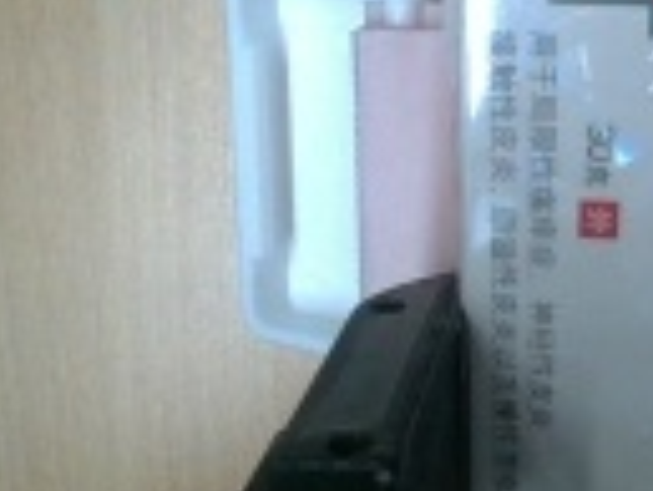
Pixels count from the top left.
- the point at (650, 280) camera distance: 0.087 m
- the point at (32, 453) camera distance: 0.273 m
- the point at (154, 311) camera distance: 0.258 m
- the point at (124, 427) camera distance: 0.266 m
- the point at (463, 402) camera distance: 0.094 m
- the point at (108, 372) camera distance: 0.264 m
